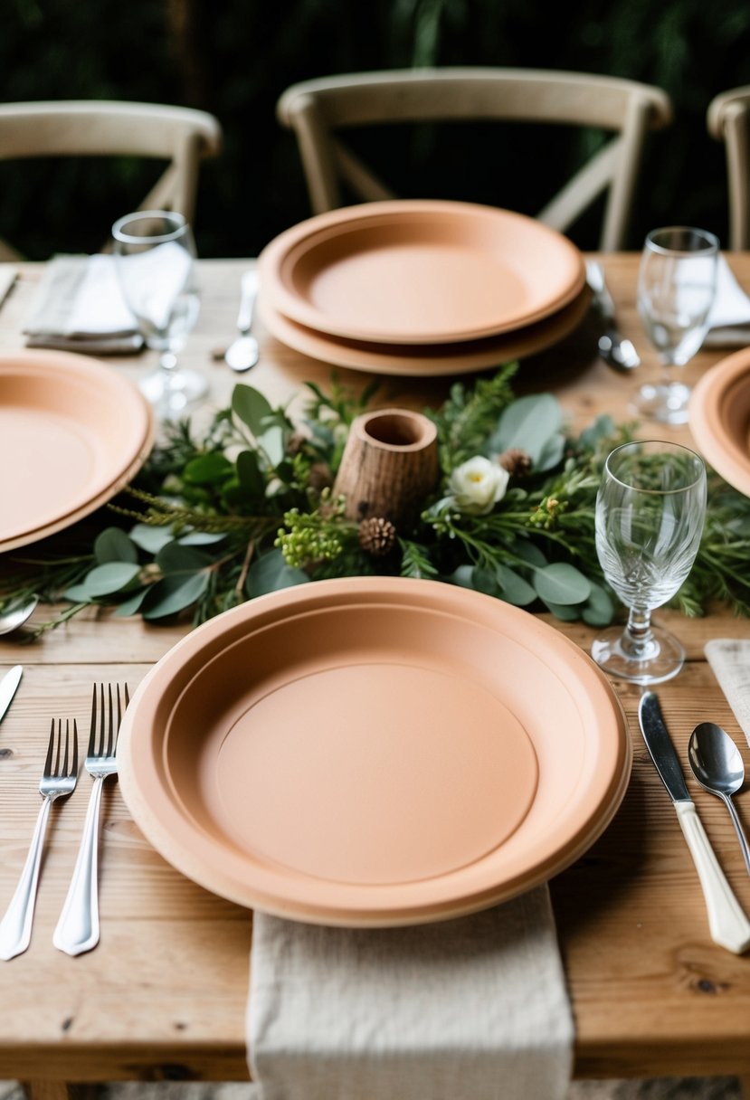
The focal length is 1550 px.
Euclidean distance the wine glass near [647, 550] to the folded napkin near [81, 308]: 68.3 centimetres
closest to lens, the folded napkin near [81, 308] or the stacked terracotta plate near [373, 753]: The stacked terracotta plate
range delta pixel [34, 549] minus the wine glass near [647, 550]: 16.5 centimetres
less depth (pixel [3, 488] vs the dinner fork near [87, 858]): The dinner fork near [87, 858]
pixel [436, 365]/pixel [741, 607] closer to camera: Pixel [741, 607]
true distance the stacked terracotta plate near [373, 753] to the dinner fork near [87, 858]: 18.3 centimetres
